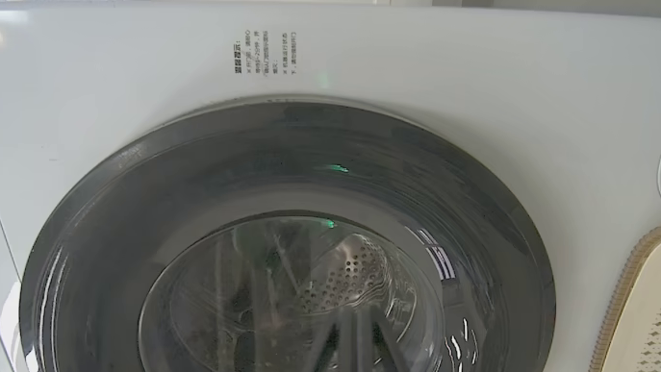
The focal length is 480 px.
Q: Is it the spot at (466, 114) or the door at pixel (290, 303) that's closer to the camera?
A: spot at (466, 114)
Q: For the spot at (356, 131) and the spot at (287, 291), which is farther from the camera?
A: spot at (287, 291)
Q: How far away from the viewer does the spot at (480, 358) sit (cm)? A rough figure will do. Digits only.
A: 42
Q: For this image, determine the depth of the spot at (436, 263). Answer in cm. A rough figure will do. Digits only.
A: 40
